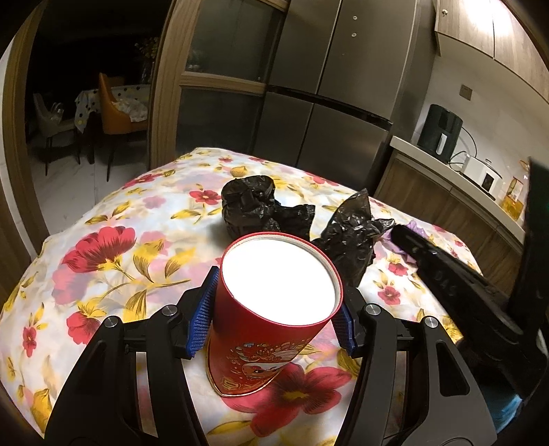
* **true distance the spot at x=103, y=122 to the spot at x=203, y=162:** 150.8 centimetres.
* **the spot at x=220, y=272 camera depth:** 7.6 centimetres.
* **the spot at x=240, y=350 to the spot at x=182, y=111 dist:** 108.5 centimetres.
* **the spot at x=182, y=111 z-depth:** 86.4 centimetres.
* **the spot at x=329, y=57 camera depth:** 71.3 centimetres.
